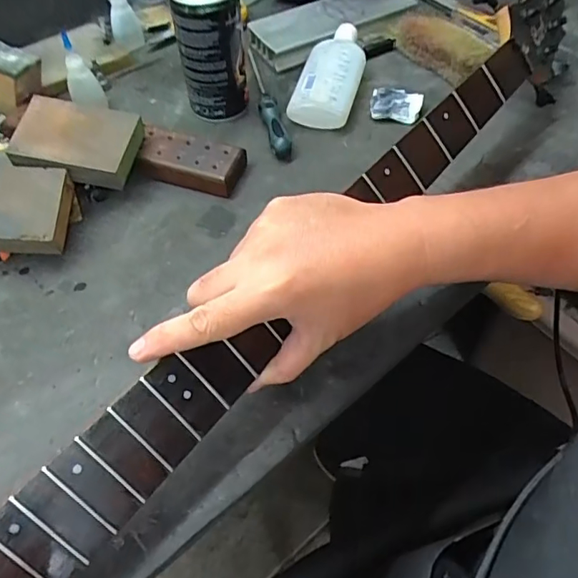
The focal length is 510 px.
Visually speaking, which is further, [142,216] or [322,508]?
[322,508]

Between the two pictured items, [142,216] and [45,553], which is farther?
[142,216]

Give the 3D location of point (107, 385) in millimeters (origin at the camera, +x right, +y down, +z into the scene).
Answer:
(-133, 71, 376)

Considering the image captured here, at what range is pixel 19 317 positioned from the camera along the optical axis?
41.3 centimetres

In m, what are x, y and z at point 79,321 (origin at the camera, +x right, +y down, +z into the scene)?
(-0.167, 0.026, 0.408)

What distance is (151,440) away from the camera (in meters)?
0.306

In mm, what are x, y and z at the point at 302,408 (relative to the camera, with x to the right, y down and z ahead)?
(9, 84, 360)

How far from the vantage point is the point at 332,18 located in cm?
62.2

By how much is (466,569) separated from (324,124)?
42.2 centimetres

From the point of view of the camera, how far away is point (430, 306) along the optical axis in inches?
16.19

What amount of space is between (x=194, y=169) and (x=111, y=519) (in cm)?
30.3

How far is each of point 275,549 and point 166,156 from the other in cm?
79.7

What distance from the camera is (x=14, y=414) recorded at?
365 mm

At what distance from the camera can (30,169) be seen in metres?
0.443

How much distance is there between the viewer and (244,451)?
347 mm

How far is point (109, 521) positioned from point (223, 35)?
418mm

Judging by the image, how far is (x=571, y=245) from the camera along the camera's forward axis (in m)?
0.349

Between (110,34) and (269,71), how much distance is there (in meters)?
0.202

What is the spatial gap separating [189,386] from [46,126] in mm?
298

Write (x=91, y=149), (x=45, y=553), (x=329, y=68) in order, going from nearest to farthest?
(x=45, y=553), (x=91, y=149), (x=329, y=68)

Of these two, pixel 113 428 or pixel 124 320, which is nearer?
pixel 113 428

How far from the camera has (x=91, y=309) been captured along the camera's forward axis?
0.416 meters

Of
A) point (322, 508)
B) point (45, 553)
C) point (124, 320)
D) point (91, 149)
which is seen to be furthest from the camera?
point (322, 508)
